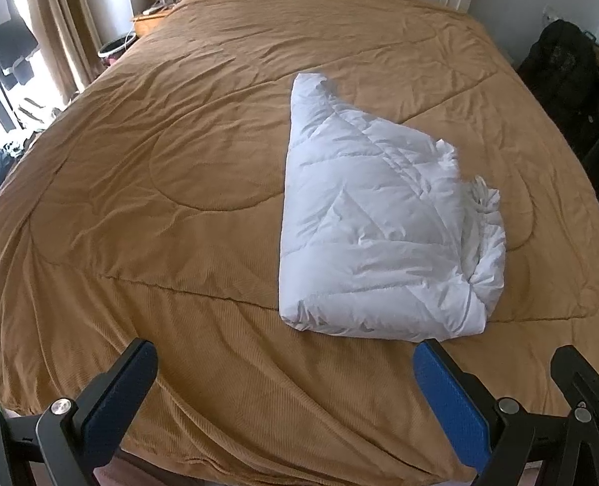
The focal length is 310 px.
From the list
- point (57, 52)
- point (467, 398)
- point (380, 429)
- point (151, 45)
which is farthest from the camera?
point (57, 52)

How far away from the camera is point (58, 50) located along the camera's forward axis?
1299 mm

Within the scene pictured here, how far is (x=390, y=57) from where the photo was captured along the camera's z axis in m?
0.749

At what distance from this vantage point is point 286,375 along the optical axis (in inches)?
12.51

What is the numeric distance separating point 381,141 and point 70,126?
0.656m

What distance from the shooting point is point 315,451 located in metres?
0.279

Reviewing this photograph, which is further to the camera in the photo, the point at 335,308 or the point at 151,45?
the point at 151,45

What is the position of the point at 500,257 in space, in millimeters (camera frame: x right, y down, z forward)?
(254, 18, 325)

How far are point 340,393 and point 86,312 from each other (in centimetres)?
33.9

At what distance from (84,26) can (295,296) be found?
2394 mm

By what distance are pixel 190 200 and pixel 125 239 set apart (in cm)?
11.6

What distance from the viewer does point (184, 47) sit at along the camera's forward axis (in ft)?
2.401

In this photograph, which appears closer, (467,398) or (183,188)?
(467,398)

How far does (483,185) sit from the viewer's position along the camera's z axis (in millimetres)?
413

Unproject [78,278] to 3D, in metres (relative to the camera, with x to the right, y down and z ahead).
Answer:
(-0.315, 0.050, 0.351)

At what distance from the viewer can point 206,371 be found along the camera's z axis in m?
0.313

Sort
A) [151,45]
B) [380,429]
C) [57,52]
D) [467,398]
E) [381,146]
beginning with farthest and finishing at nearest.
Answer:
1. [57,52]
2. [151,45]
3. [381,146]
4. [380,429]
5. [467,398]

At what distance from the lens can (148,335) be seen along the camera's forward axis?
0.326m

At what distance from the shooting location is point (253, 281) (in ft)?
1.236

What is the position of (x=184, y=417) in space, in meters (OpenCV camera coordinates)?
(-0.126, 0.195, 0.282)

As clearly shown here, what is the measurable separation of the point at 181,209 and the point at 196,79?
1.316ft

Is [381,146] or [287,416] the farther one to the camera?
[381,146]

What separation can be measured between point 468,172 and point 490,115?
29.9 centimetres
